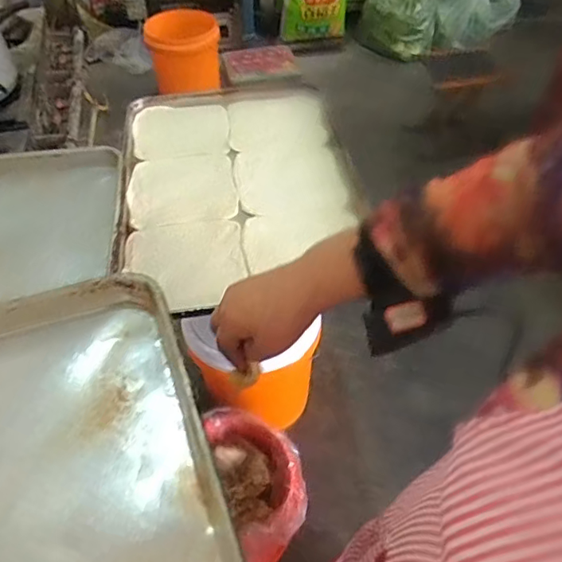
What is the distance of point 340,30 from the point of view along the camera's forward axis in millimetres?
2668

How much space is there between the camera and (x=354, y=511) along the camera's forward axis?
1.290 metres

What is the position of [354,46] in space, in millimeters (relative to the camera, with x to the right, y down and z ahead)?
(375, -1193, 2713)

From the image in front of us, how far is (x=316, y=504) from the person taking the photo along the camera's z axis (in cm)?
129.6

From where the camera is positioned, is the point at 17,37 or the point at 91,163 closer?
the point at 91,163

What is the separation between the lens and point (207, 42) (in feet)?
7.505

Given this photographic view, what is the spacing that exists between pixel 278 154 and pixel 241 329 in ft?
2.082

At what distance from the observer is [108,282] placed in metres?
0.487

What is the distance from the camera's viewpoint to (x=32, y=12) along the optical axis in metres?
2.144

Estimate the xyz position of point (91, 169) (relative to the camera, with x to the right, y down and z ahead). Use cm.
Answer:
(-29.4, -17.4, 82.8)

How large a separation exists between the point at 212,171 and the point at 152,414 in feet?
2.066

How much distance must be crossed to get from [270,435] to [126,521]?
2.574ft

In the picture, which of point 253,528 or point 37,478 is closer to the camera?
point 37,478

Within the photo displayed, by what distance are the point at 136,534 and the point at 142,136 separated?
843 millimetres

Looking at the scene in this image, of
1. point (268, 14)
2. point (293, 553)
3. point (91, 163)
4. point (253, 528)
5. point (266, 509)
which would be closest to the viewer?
point (91, 163)

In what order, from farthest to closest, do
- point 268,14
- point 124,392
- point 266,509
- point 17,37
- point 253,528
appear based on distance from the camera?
point 268,14
point 17,37
point 266,509
point 253,528
point 124,392

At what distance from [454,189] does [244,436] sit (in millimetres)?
873

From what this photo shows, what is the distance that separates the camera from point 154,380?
0.446m

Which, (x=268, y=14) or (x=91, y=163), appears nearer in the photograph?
(x=91, y=163)

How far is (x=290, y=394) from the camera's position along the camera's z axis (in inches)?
56.97

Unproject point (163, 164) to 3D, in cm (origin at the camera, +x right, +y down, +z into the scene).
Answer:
(-21.9, -21.8, 99.5)

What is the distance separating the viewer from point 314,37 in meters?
2.666

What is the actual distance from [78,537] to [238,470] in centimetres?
79.6
